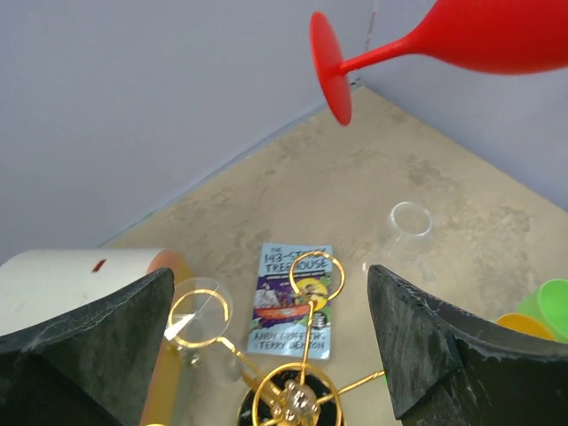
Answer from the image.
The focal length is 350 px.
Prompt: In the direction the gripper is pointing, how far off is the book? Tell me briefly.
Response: 167 millimeters.

